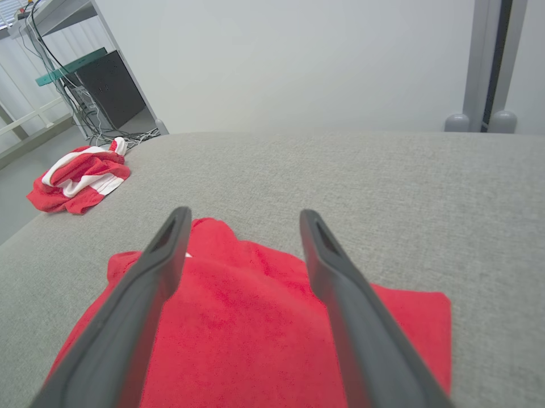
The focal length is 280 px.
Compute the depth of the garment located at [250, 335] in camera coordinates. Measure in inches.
6 in.
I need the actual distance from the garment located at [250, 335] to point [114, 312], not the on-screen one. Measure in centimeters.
11 cm.
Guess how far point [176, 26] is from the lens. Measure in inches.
28 in.
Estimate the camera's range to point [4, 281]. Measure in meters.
0.31 m.
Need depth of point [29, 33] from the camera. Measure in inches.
53 in.
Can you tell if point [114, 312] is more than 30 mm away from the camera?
Yes.
